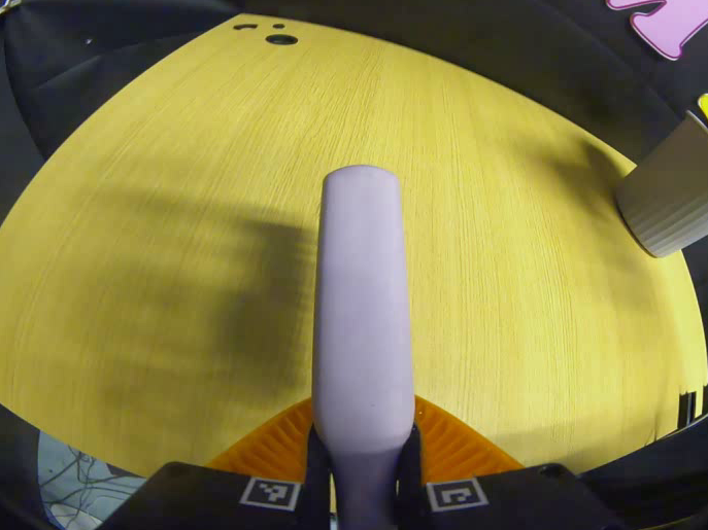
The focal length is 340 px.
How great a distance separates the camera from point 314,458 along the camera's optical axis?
0.092 meters

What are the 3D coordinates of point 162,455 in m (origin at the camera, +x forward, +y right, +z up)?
(0.157, -0.128, -0.146)

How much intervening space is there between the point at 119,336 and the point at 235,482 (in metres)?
0.177

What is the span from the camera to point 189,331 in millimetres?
203

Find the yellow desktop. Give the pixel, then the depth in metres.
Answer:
[196,183], 0.255 metres

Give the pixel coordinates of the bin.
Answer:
(679,189)

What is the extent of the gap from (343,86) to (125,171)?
29.1 cm

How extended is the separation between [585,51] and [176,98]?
67.2 centimetres

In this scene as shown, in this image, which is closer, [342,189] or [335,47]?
[342,189]

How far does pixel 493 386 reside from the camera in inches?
9.65

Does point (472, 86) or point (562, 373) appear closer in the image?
point (562, 373)

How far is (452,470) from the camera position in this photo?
0.082 meters

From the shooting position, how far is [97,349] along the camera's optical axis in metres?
0.174

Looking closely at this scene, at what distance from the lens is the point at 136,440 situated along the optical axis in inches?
6.12

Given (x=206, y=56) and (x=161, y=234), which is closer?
(x=161, y=234)

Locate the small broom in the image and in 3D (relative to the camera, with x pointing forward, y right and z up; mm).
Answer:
(361, 287), at (124, 3, -10)

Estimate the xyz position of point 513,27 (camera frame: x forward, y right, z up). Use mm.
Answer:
(377, 278, 468)

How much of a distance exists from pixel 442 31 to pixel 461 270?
0.510 m

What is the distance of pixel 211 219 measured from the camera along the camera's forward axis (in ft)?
0.805

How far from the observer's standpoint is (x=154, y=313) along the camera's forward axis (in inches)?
7.89
